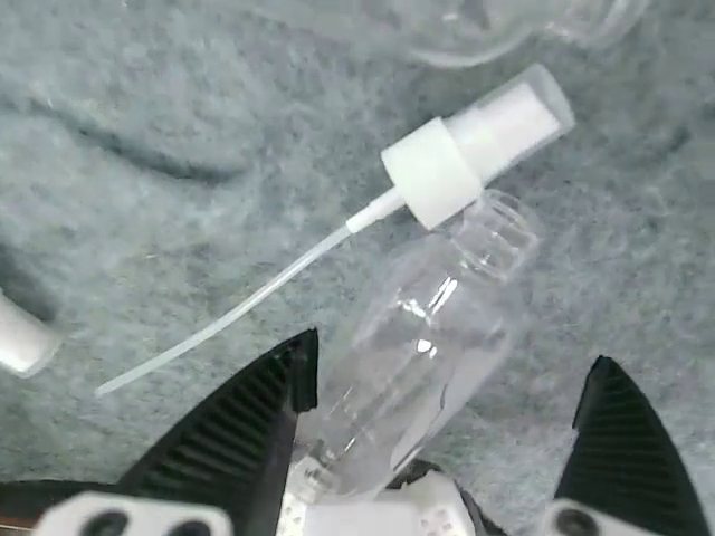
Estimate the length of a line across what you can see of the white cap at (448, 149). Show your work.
Physical size ≈ 2.3 cm
Opposite edges: (430, 120), (479, 197)
Size in the image = √((479 - 430)² + (197 - 120)²) = 91 px
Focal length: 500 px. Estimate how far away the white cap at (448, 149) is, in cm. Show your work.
Distance from the camera = focal length × physical size / size in the image = 500 × 2.3 / 91 = 12.6 cm
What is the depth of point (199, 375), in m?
0.183
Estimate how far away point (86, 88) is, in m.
0.130
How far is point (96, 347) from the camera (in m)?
0.177
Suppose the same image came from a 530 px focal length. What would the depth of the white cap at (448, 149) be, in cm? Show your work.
Distance from the camera = focal length × physical size / size in the image = 530 × 2.3 / 91 = 13.4 cm
